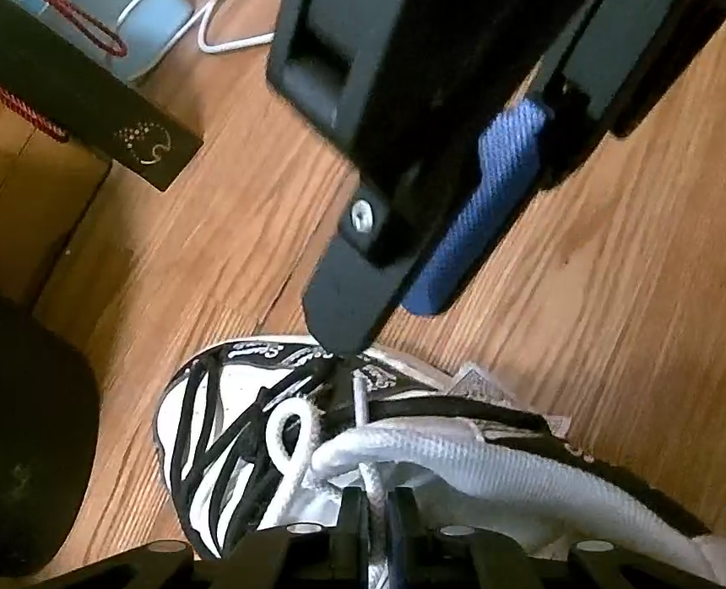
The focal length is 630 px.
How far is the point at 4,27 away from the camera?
13.38 inches

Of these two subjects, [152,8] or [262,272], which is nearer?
[262,272]

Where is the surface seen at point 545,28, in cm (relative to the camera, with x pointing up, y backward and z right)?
(3.2, -6.8, 2.1)

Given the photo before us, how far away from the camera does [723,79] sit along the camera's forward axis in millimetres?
243

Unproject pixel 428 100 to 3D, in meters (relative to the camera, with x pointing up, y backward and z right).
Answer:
(0.022, -0.070, 0.007)

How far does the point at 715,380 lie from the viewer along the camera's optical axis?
19.6 centimetres

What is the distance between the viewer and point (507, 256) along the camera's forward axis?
0.270 metres

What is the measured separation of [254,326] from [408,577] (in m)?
0.257

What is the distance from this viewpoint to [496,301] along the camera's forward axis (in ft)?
0.863

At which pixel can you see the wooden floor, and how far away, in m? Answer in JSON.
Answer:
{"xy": [678, 305], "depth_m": 0.216}

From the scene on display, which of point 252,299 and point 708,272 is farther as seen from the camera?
point 252,299

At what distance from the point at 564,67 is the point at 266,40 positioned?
16.80 inches

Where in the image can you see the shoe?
[465, 483]

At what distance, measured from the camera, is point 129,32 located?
583 millimetres

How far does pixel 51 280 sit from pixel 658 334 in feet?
1.694

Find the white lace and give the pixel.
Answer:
(374, 500)

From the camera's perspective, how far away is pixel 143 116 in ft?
1.423

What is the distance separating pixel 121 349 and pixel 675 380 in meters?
0.350

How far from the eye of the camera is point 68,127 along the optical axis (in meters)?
0.407

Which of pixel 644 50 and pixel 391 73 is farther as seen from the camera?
pixel 644 50
